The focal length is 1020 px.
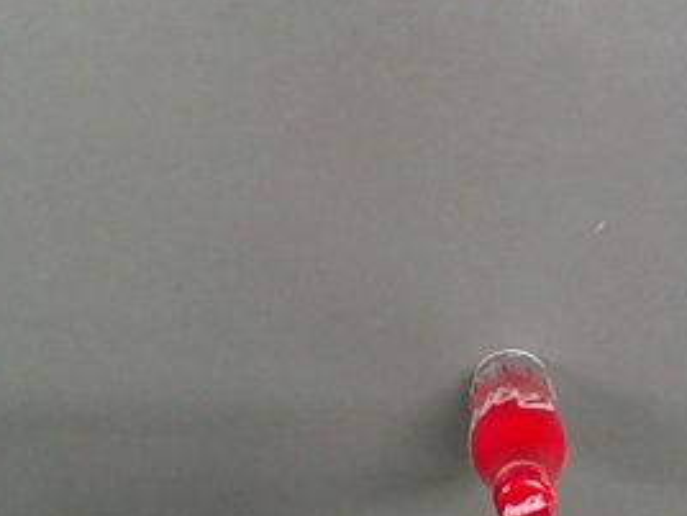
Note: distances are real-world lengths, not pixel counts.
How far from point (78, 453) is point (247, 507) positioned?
0.112m

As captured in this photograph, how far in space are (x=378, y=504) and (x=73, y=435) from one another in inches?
7.78

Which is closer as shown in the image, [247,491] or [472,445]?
[472,445]

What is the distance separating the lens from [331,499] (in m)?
0.662

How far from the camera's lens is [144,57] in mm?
627

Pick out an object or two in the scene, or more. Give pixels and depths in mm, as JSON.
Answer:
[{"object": "bottle", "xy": [511, 455], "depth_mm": 534}]

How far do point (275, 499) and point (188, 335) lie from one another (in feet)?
0.391

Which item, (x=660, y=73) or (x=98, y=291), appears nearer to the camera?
(x=660, y=73)

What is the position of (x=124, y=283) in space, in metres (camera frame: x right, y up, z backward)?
(-0.134, -0.015, -0.654)

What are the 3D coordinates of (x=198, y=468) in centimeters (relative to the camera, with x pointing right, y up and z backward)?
(-9.0, -13.3, -67.0)

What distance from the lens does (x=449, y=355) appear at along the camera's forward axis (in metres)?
0.637

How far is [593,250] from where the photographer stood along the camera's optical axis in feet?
2.018

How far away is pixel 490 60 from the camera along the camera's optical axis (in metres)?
0.602

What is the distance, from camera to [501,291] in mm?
626

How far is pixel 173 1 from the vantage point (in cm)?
61.8

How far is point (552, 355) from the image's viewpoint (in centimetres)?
63.1

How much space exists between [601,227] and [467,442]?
0.165 metres
